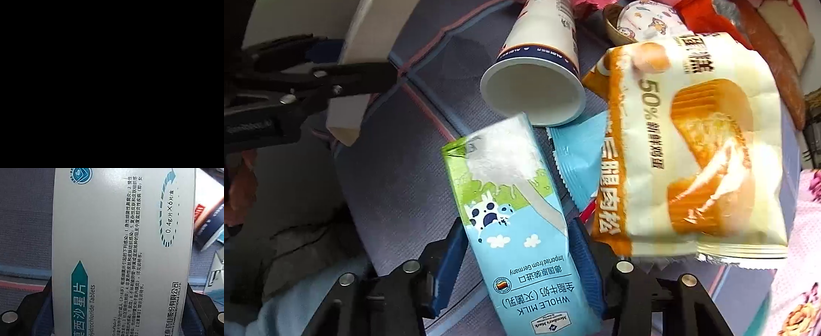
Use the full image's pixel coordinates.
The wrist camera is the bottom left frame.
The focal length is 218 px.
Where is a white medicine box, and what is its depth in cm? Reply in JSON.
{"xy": [122, 239], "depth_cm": 8.7}
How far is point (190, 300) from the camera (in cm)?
8.8
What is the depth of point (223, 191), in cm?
16.0
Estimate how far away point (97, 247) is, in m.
0.09
